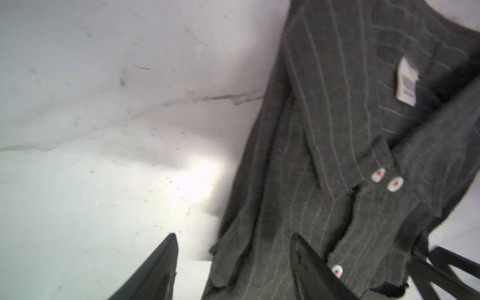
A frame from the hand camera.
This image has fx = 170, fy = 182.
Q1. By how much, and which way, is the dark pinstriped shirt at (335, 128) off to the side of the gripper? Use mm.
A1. right 60

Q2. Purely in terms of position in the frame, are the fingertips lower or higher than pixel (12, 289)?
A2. Higher.

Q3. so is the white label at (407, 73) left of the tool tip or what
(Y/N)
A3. N.

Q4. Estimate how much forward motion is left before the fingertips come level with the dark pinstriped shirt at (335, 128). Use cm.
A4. 3.2

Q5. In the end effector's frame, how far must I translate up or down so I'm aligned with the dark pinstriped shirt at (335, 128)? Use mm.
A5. up 53

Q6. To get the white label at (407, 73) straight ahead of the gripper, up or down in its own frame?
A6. up

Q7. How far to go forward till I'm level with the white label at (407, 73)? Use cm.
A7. 5.4

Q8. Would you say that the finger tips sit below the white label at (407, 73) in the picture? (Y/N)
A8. Y.

